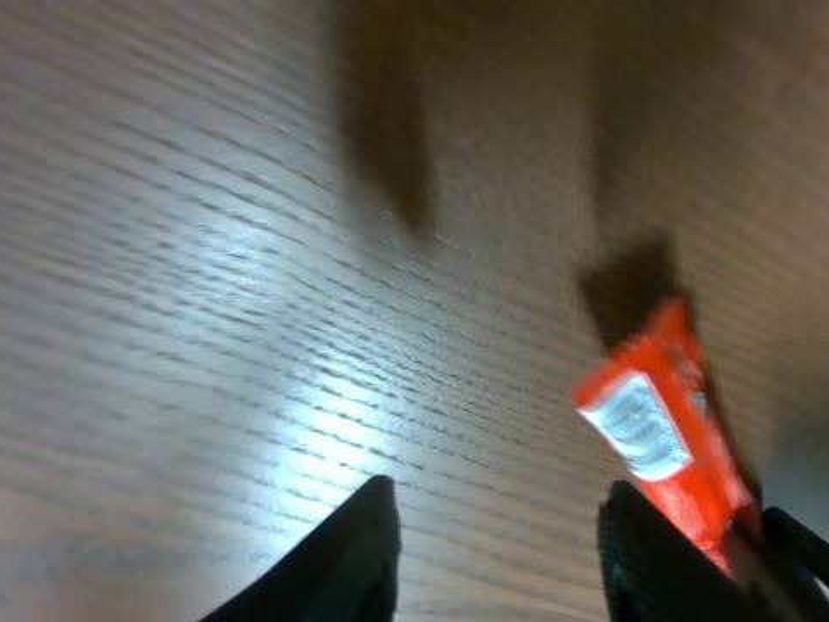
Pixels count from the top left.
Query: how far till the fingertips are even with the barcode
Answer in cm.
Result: 3.3 centimeters
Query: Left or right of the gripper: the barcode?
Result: Right
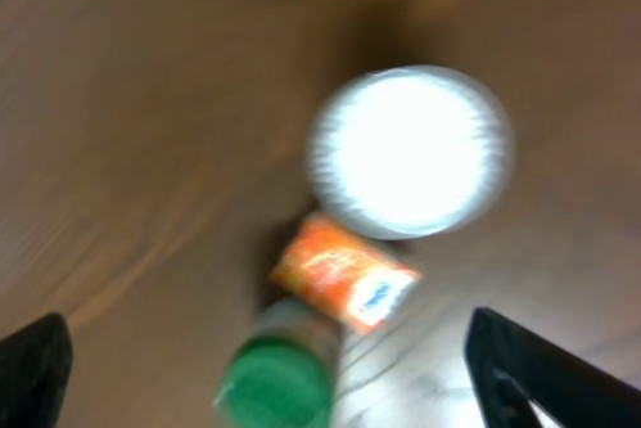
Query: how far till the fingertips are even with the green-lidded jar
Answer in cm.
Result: 8.5 centimeters
